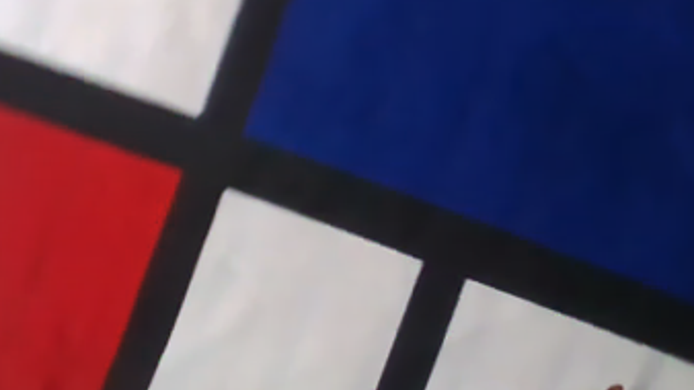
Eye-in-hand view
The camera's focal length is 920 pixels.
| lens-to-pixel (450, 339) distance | 42.5 cm |
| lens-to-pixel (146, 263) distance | 44.2 cm |
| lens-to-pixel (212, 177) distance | 43.9 cm |
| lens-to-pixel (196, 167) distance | 44.0 cm |
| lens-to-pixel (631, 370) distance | 41.5 cm |
